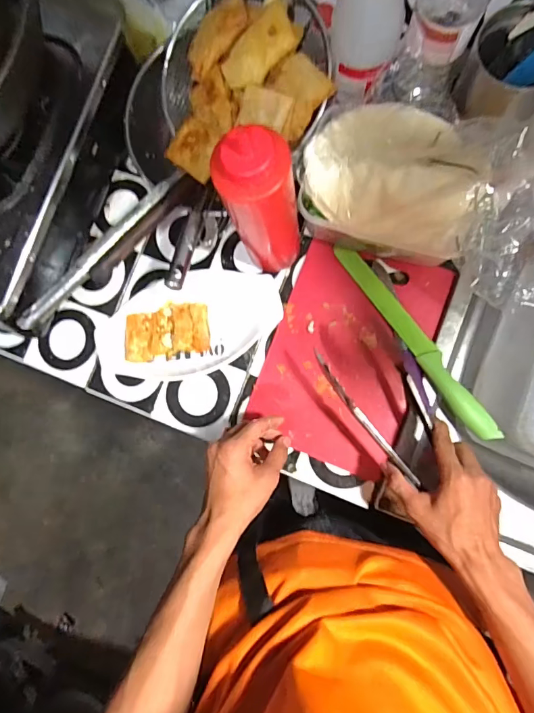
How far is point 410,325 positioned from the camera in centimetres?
50.5

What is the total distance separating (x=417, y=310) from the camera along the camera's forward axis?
1.696 ft

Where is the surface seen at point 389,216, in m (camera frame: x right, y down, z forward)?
(0.131, -0.149, 0.446)

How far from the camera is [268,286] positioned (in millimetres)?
535

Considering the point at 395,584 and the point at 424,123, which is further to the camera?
the point at 424,123

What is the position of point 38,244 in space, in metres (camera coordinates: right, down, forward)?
(-0.261, -0.128, 0.478)

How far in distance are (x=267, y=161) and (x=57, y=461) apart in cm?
131.1

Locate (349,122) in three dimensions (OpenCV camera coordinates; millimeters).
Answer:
(90, -254, 454)

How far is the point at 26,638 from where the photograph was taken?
3.989ft

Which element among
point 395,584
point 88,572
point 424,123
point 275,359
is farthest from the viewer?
point 88,572

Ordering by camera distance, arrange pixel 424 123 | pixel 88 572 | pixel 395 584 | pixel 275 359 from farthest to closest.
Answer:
pixel 88 572, pixel 275 359, pixel 424 123, pixel 395 584

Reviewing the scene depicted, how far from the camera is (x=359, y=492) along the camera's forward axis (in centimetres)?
50.6

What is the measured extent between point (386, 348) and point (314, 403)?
11.0 cm

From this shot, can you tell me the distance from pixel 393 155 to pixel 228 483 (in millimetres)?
382

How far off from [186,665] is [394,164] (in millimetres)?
518

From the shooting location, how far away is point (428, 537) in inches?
15.91

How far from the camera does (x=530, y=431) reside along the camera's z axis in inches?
18.19

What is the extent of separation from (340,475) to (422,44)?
460 millimetres

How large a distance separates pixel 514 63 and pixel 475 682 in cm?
55.4

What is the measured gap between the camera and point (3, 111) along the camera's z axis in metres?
0.383

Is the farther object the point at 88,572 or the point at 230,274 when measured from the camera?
the point at 88,572

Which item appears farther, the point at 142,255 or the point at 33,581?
the point at 33,581

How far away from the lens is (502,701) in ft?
1.109
